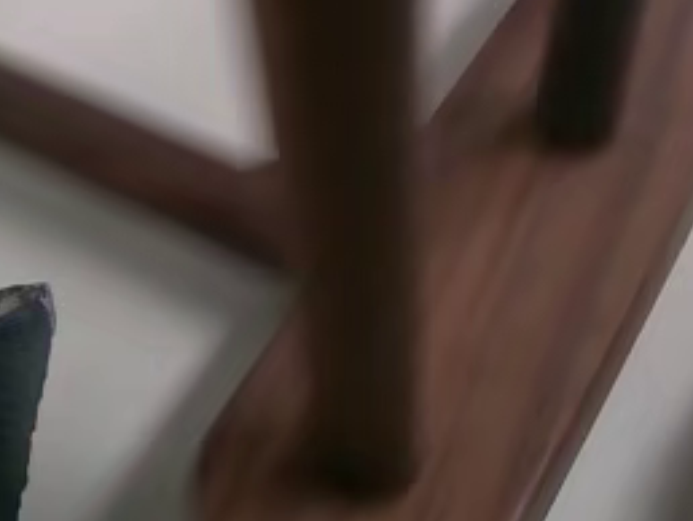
Based on this photo, what's the distance between point [162, 283] and point [339, 272]? [mm] Just the number.
50
Based on this photo, what's the distance between point [543, 210] and point [146, 253]? [mm] Just the number.
43
Based on this photo, what's the distance between point [141, 452] and point [154, 334]? [mm] Just the number.
13
What depth would a depth sensor at the camera report for point [162, 283]? [mm] Just the number.
112
